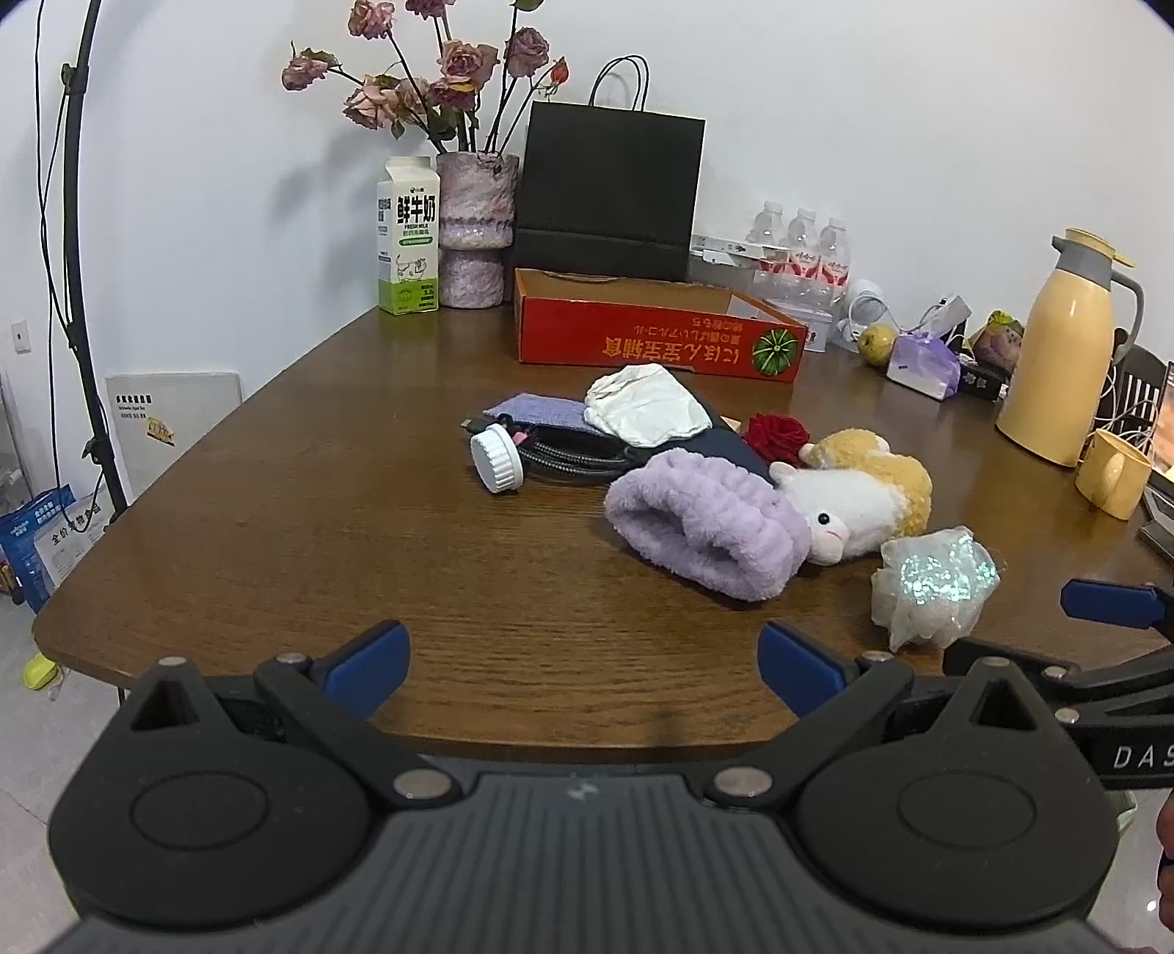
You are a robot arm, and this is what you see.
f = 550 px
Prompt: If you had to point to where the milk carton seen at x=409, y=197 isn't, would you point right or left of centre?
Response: right

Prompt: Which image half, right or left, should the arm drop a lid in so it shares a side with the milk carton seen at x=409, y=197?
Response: left

